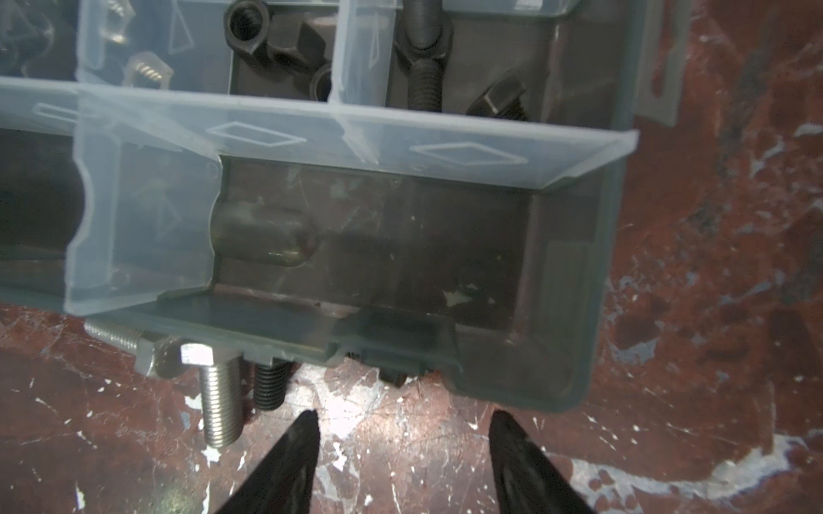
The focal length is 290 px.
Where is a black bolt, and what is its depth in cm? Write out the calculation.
Position in the image: (270, 375)
Endpoints: (254, 384), (286, 386)
Size in the image = √((286 - 254)² + (386 - 384)²) = 32 px
True size ≈ 1.3 cm
Depth = focal length · true size / size in the image = 290 · 1.3 / 32 = 11.8 cm
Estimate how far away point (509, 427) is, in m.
0.080
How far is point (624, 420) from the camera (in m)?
0.123
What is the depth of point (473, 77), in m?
0.123
